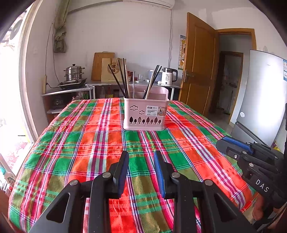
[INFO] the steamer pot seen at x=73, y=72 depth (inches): 42.3
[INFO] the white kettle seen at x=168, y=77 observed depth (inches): 49.9
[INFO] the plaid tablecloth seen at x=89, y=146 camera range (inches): 10.8
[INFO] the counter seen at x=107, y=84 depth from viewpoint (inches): 44.6
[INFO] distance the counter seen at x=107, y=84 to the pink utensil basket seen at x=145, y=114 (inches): 38.3
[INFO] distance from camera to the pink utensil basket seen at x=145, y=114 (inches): 14.1
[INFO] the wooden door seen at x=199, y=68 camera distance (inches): 51.9
